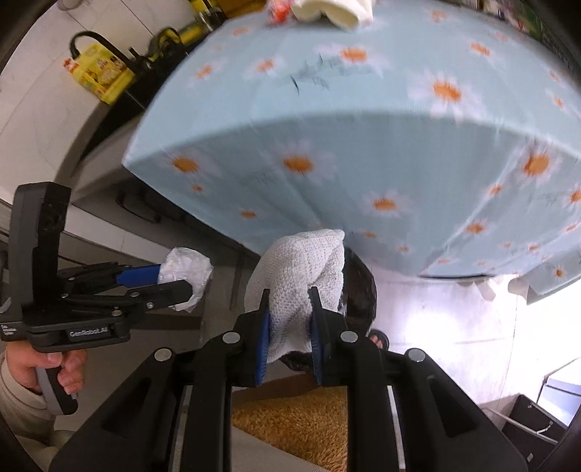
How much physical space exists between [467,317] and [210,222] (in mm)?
1027

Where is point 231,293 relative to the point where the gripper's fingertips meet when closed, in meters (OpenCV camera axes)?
(-0.276, 0.219, 0.916)

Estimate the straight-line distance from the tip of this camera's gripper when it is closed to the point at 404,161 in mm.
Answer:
124

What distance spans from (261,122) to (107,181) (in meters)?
0.250

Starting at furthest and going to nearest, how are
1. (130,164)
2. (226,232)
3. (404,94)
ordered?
(226,232) → (130,164) → (404,94)

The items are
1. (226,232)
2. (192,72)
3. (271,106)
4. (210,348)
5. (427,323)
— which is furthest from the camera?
(427,323)

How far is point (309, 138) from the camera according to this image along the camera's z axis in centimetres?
13.5

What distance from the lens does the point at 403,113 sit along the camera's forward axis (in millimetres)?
96

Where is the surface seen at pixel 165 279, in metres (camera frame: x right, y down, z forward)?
(-0.102, 0.033, 0.165)

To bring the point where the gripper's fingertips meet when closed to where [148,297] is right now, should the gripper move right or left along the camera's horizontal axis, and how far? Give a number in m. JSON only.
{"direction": "left", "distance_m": 0.098}

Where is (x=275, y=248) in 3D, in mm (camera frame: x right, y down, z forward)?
(-7, 4, 129)

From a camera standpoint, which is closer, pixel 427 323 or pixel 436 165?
pixel 436 165

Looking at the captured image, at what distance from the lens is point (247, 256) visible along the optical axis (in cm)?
106.8

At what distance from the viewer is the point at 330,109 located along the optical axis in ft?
0.361

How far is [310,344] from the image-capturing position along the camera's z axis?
0.362 feet

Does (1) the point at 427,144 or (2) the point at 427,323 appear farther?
(2) the point at 427,323

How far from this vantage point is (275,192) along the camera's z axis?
227mm

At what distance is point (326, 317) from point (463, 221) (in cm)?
21.4

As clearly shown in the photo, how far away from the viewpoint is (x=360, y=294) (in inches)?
16.95

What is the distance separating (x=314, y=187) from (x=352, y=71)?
0.363 ft

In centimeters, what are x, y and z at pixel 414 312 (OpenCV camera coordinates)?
(52.9, 29.8, 78.6)

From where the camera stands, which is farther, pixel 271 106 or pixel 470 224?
pixel 470 224

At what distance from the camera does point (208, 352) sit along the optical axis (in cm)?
6.6

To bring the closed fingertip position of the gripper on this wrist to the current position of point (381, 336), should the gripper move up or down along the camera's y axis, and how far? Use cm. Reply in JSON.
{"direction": "down", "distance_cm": 34.1}

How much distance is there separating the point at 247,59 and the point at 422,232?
0.927ft

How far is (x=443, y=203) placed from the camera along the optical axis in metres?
0.173

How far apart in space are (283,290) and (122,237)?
761 millimetres
